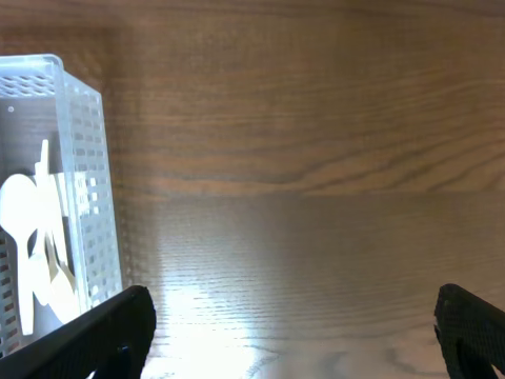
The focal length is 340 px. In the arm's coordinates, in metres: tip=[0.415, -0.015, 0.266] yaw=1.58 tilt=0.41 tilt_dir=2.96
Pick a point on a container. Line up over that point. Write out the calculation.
Container: pixel (25, 104)
Spot straight below the gripper: (267, 212)
Gap right in the image ≈ -0.248 m
Gap up in the image ≈ 0.109 m
Image right, in the arm's axes = (cos(yaw), sin(yaw)) = (cos(1.58), sin(1.58)) = (-0.009, 1.000)
Image up, in the arm's axes = (-sin(yaw), cos(yaw)) = (-1.000, -0.009)
Move = gap right × image right + gap up × image up = -0.248 × (-0.009, 1.000) + 0.109 × (-1.000, -0.009) = (-0.107, -0.249) m
Goal = tip + move = (0.415, -0.015) + (-0.107, -0.249) = (0.308, -0.264) m
Length of the move = √((-0.107)² + (-0.249)²) = 0.271 m
Lined up before moving (within 0.02 m)? 0.271 ≥ 0.02, so no
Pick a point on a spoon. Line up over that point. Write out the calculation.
Spoon: pixel (16, 199)
Spot straight below the gripper: (267, 212)
Gap right in the image ≈ -0.254 m
Gap up in the image ≈ 0.013 m
Image right, in the arm's axes = (cos(yaw), sin(yaw)) = (cos(1.58), sin(1.58)) = (-0.009, 1.000)
Image up, in the arm's axes = (-sin(yaw), cos(yaw)) = (-1.000, -0.009)
Move = gap right × image right + gap up × image up = -0.254 × (-0.009, 1.000) + 0.013 × (-1.000, -0.009) = (-0.011, -0.254) m
Goal = tip + move = (0.415, -0.015) + (-0.011, -0.254) = (0.404, -0.269) m
Length of the move = √((-0.011)² + (-0.254)²) = 0.254 m
Lined up before moving (within 0.02 m)? 0.254 ≥ 0.02, so no
